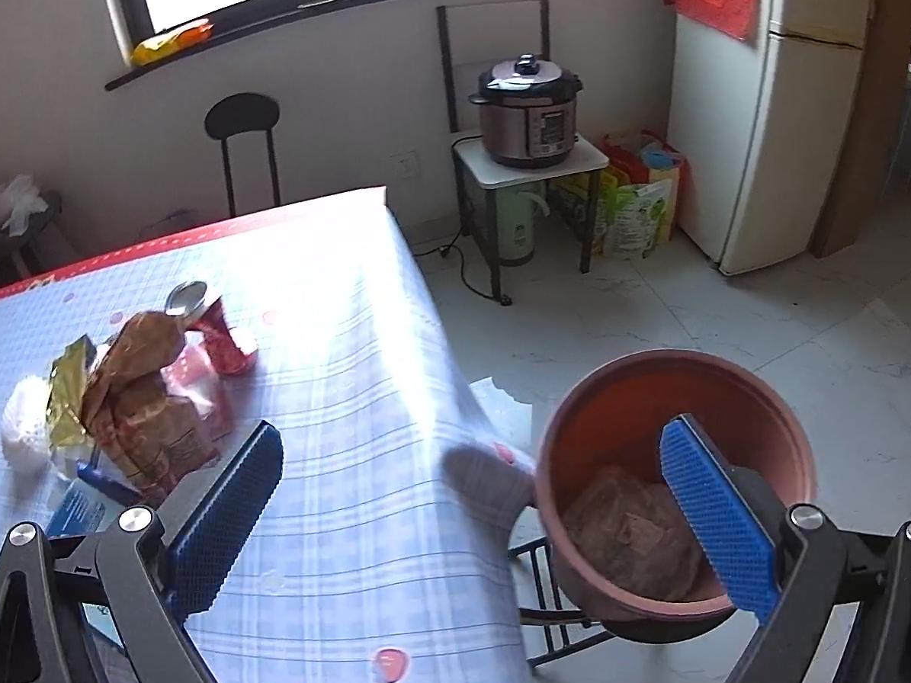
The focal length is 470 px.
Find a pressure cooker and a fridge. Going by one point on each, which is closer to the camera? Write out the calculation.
Pressure cooker: pixel (527, 107), depth ≈ 111.1 cm
Fridge: pixel (768, 84), depth ≈ 99.7 cm
Compare the depths: 99.7 < 111.1
Closer: fridge
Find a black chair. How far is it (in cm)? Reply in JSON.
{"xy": [242, 116], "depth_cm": 109.3}
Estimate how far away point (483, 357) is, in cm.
132.8
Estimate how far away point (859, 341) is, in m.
1.181
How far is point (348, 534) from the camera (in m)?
0.290
